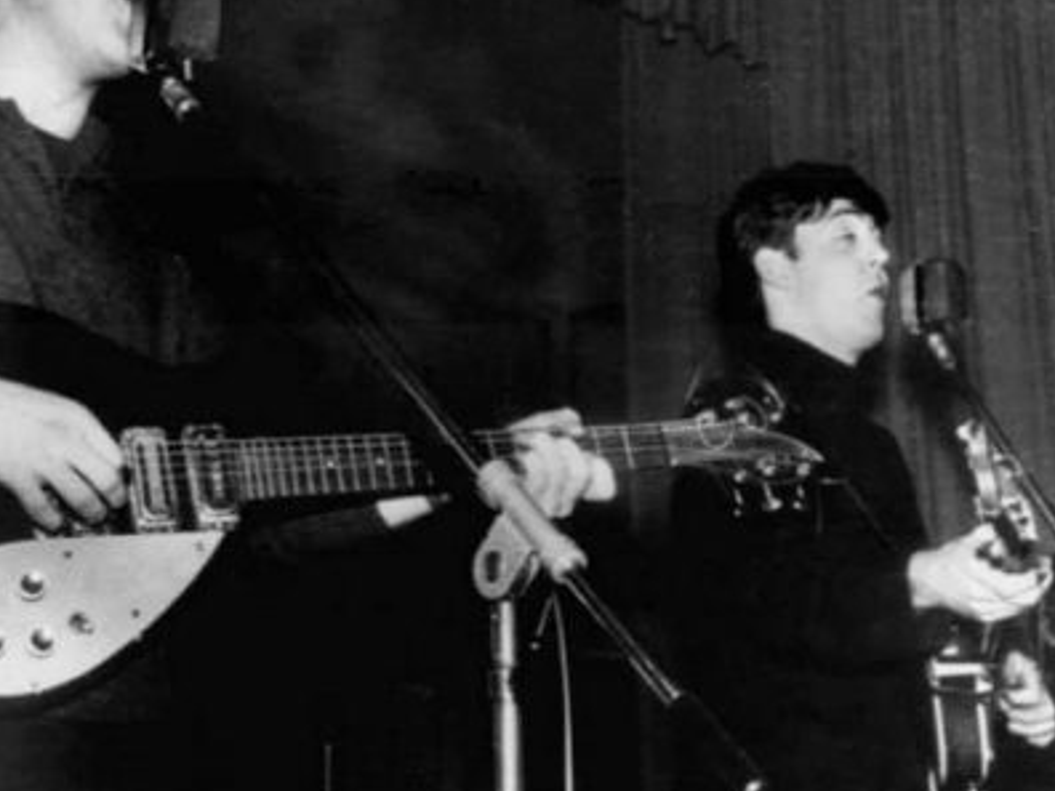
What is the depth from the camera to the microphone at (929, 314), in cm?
326.4
